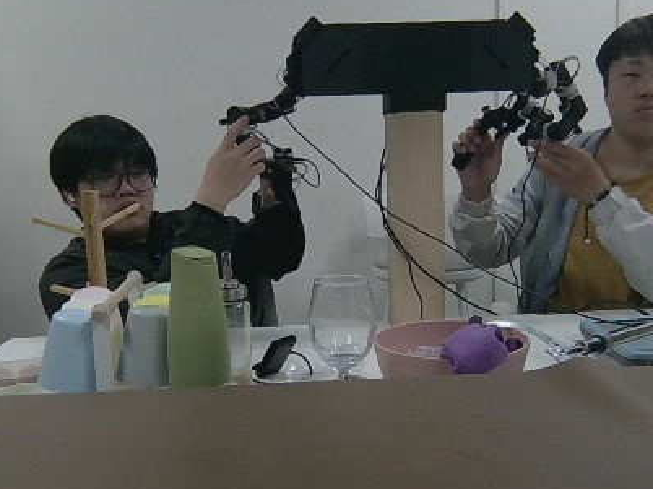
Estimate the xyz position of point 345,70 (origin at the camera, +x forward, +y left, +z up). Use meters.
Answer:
(1.326, -0.032, 0.298)

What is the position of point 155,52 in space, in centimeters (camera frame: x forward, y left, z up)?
(255.6, 56.7, 63.3)

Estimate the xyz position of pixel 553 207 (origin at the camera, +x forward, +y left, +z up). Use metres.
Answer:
(1.724, -0.514, 0.084)

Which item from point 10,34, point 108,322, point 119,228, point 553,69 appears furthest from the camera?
point 10,34

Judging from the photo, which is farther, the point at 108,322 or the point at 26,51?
the point at 26,51

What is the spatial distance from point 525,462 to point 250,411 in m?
0.255

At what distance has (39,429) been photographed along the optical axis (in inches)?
25.92

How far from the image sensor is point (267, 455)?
23.10 inches

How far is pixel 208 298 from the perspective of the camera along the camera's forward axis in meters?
0.812

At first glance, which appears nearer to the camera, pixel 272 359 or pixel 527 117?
pixel 272 359

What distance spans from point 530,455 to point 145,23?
7.504 ft

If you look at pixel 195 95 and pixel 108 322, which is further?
pixel 195 95

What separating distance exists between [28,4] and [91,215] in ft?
5.628

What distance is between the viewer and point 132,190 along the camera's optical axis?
1.510 meters

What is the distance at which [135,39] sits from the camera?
2.545 meters

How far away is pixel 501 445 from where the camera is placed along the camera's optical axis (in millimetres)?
590

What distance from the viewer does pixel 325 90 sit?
4.364ft

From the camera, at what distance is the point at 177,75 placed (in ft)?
8.433

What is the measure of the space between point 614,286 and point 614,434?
1101 millimetres

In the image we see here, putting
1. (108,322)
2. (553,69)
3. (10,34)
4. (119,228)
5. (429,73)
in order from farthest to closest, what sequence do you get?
(10,34) > (119,228) > (553,69) > (429,73) > (108,322)

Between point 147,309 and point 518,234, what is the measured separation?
1.093 m

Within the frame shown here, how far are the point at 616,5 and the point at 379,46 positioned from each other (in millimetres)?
1698

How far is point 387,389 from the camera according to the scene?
2.427 ft
